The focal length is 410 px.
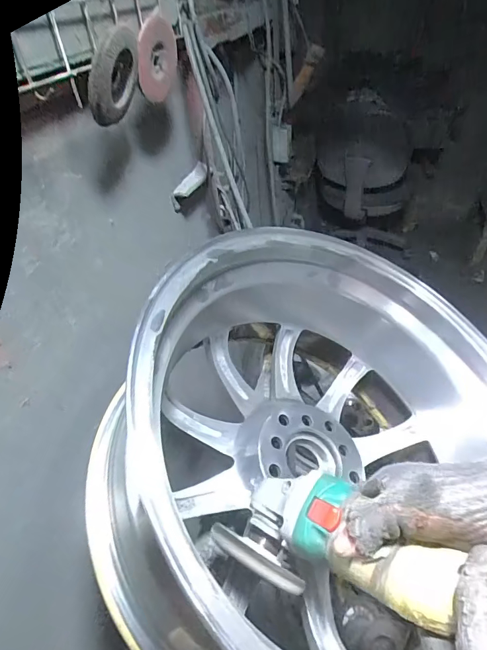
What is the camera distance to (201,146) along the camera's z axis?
28.07 inches

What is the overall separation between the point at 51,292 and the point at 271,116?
908 mm

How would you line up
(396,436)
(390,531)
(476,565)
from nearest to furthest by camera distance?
(476,565)
(390,531)
(396,436)

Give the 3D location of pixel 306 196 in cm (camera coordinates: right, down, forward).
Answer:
(24.5, -50.1, 161.8)

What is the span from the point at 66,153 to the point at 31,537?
17.56 inches

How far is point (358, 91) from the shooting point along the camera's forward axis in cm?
156.8

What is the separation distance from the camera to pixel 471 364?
0.528 m

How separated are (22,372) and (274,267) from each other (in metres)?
0.314

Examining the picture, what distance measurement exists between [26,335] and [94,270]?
0.412ft

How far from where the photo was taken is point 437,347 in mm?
548

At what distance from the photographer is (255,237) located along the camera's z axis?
468 millimetres

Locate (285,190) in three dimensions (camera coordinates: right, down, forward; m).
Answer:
(0.134, -0.426, 1.315)

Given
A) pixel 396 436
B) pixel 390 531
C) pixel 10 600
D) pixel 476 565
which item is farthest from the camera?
pixel 396 436

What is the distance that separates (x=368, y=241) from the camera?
1.910m

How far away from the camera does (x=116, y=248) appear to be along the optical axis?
0.581m

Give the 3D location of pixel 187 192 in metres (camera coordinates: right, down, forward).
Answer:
(-0.093, -0.221, 0.689)

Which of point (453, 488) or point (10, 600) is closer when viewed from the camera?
point (453, 488)

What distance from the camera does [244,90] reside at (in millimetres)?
1019

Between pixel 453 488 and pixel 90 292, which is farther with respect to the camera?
pixel 90 292

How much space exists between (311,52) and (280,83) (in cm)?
10.3

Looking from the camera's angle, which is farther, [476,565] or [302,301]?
[302,301]

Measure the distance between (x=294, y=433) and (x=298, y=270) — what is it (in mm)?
201

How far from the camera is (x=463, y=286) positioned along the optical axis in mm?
1807
